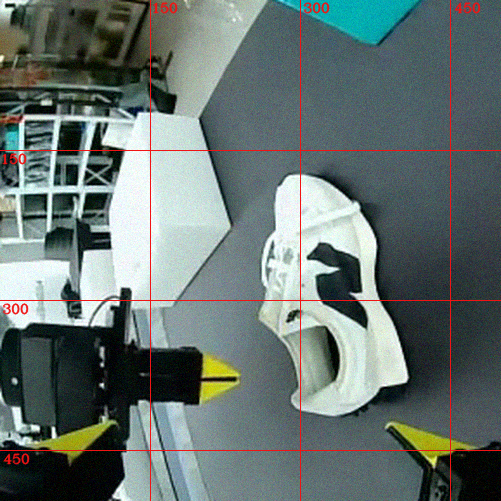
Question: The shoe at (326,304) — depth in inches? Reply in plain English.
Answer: Measured from the camera, the shoe at (326,304) is 13.8 inches away.

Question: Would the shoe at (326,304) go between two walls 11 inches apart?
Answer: Yes

